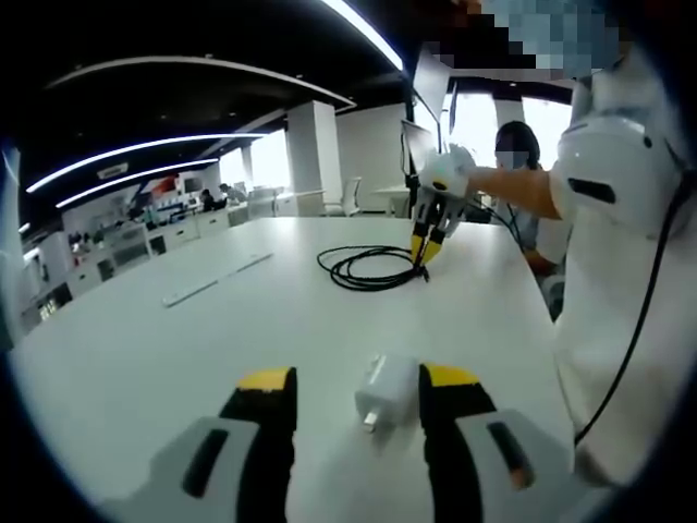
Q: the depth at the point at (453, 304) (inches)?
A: 11.1 in
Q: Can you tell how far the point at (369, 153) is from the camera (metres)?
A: 4.489 m
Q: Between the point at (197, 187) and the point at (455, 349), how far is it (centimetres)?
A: 555.5 cm
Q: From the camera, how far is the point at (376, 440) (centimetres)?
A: 12.7 cm
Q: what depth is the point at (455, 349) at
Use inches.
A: 8.1 in
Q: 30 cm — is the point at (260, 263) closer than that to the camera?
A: no
